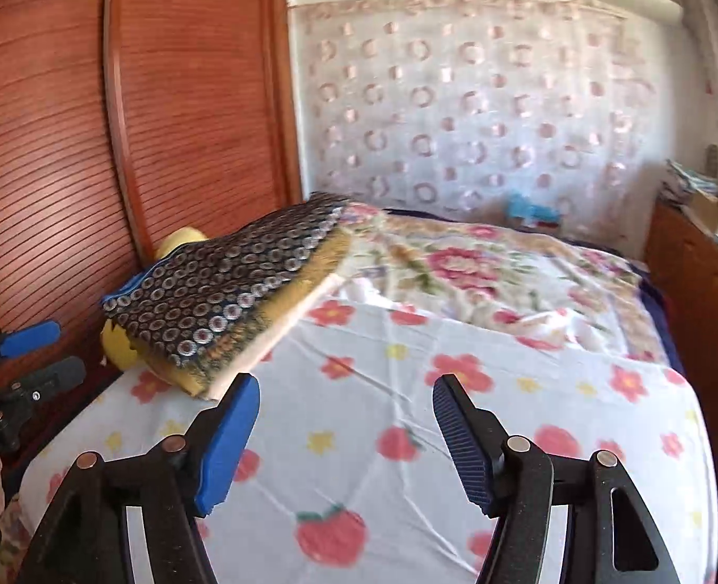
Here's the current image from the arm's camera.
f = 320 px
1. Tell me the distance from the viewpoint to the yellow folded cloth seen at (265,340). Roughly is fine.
Around 35 centimeters.
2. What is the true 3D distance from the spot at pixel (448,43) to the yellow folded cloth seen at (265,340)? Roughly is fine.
Around 183 centimeters.
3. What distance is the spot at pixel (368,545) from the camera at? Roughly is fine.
Around 18 centimeters.
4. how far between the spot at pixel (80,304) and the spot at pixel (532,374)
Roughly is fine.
Around 93 centimeters.
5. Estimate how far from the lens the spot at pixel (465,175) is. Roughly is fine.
Around 171 centimeters.
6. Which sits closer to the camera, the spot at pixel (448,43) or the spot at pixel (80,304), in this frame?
The spot at pixel (80,304).
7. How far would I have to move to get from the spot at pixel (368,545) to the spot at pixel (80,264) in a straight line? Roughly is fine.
Around 83 centimeters.
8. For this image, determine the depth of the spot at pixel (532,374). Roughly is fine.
Around 33 centimeters.
